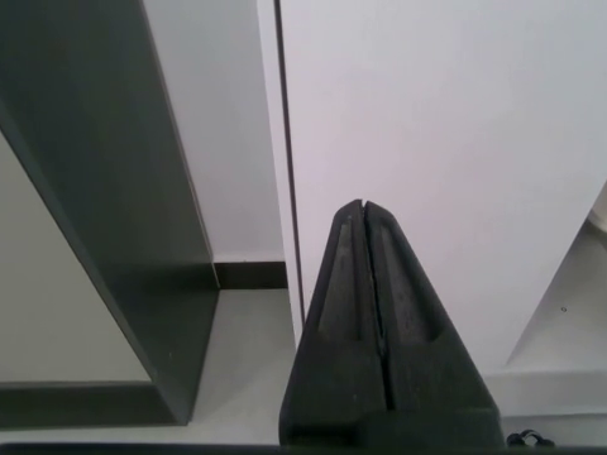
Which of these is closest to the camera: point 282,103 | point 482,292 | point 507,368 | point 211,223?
point 282,103

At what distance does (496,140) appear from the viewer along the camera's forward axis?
30.2 cm

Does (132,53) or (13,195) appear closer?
(13,195)

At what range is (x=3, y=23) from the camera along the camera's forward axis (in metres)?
0.31

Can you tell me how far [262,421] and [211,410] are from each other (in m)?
0.09

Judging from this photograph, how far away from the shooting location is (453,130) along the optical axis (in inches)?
11.68

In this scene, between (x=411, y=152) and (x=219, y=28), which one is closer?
(x=411, y=152)

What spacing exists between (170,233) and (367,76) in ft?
1.38

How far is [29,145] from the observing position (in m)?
0.33

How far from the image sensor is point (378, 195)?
13.25 inches

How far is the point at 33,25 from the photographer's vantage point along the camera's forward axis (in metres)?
0.34

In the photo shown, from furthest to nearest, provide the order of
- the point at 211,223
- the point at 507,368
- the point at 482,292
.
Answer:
the point at 211,223, the point at 507,368, the point at 482,292

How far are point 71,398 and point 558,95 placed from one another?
0.70 metres

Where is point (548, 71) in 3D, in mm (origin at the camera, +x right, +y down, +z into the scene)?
(159, -102, 266)

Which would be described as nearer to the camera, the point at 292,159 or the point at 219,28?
the point at 292,159

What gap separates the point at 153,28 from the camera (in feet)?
1.79

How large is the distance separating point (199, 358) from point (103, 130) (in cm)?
43.0

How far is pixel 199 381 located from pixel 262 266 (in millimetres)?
236

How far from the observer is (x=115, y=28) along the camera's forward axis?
0.46 m

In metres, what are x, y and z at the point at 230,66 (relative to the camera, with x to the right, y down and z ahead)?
(-0.097, -0.215, 0.571)

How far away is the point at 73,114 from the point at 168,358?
1.152 feet

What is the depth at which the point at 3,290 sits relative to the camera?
439 mm

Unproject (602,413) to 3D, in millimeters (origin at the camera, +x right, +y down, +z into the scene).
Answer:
(478, 299, 641)
